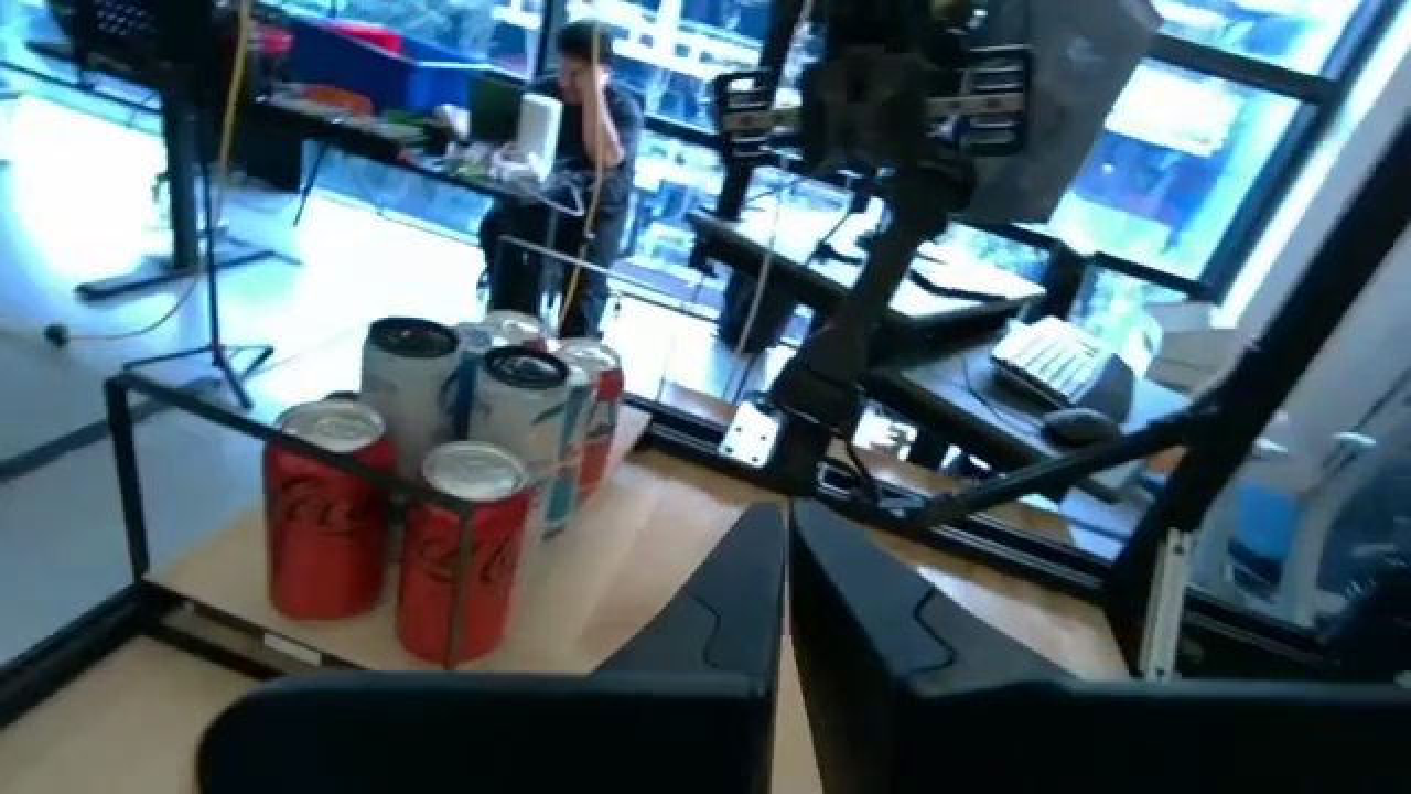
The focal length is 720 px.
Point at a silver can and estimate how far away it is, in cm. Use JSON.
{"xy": [408, 349], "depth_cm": 41.8}
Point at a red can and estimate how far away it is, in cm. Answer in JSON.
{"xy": [596, 351], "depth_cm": 56.1}
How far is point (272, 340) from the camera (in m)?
2.562
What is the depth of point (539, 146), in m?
2.285
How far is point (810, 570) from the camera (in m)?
0.084
